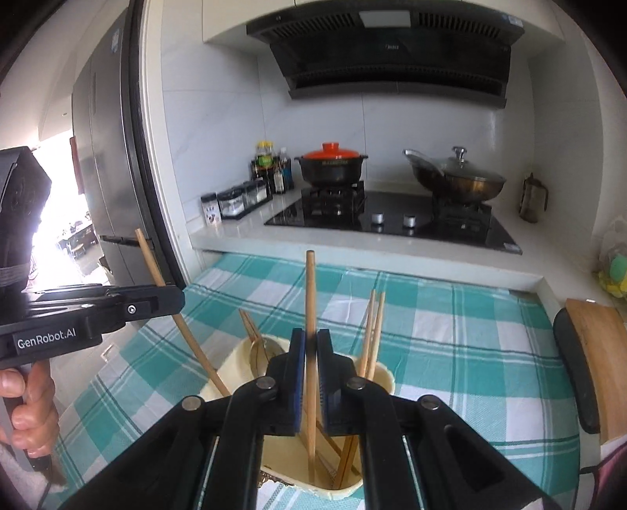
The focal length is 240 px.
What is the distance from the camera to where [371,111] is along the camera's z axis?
0.821 meters

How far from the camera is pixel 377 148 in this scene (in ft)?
2.958

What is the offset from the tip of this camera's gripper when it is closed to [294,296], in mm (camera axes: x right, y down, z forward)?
(-33, 17, 379)

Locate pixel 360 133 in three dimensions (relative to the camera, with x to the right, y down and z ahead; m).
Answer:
(0.220, -0.589, 0.895)

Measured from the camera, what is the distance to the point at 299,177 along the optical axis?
1097 mm

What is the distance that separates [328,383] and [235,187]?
2.823 feet

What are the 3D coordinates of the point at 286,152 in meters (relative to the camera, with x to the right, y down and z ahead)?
(-0.106, -0.566, 1.051)

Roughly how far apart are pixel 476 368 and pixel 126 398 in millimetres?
595

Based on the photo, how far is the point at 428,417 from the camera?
0.191 ft

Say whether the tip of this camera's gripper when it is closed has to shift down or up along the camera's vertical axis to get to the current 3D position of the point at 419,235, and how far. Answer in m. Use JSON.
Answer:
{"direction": "up", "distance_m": 0.127}

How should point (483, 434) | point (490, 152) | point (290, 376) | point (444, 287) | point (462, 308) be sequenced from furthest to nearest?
1. point (490, 152)
2. point (444, 287)
3. point (462, 308)
4. point (483, 434)
5. point (290, 376)

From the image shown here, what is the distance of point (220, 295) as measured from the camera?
1.746 feet

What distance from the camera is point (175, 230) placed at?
682 millimetres

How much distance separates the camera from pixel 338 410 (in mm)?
71

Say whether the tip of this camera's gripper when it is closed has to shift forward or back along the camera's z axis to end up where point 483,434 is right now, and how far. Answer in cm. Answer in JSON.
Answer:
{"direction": "forward", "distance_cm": 7.1}

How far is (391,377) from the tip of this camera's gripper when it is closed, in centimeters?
11.1

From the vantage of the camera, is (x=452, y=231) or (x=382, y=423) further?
(x=452, y=231)

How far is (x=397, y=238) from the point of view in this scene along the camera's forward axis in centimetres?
56.7

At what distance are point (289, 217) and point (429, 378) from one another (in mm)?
602

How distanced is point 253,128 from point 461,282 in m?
1.028

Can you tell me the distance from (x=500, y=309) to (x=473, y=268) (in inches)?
4.42

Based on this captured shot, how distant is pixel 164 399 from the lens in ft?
0.981

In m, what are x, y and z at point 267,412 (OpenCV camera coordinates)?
(-0.014, 0.047, 0.069)

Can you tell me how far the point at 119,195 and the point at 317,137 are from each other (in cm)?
90.2

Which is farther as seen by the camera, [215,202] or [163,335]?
[215,202]

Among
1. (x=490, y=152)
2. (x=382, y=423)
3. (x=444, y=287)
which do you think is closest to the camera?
(x=382, y=423)

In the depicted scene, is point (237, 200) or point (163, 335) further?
point (237, 200)
